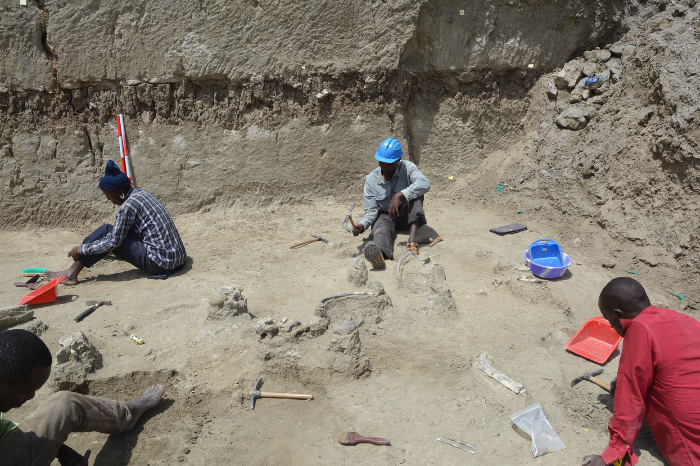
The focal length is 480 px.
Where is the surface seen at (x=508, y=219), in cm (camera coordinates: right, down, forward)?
(199, -17, 597)

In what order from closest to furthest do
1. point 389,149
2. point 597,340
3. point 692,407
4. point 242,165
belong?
1. point 692,407
2. point 597,340
3. point 389,149
4. point 242,165

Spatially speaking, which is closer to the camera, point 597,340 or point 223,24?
point 597,340

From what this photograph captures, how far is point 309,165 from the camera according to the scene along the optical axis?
6267 millimetres

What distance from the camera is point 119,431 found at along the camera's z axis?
265 centimetres

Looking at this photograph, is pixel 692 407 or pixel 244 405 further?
pixel 244 405

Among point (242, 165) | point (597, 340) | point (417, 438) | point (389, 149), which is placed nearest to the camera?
point (417, 438)

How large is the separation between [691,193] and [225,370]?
4.70 meters

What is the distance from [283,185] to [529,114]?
3637mm

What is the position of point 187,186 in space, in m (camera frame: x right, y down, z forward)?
(-2.00, -0.57, 6.00)

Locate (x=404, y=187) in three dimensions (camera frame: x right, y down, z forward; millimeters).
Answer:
(621, -514, 5409)

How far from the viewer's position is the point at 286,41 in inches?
227

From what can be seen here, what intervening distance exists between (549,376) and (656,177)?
10.5ft

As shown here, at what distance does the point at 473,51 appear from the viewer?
645cm

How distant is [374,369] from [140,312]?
1.96 m

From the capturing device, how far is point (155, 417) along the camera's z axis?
2848mm

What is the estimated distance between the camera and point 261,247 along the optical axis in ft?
17.5

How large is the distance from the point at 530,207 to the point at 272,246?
325 cm

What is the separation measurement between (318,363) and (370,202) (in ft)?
8.59

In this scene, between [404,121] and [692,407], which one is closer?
[692,407]

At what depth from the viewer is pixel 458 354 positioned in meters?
3.30

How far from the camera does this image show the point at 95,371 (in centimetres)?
309

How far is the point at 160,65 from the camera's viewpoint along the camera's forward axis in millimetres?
5584
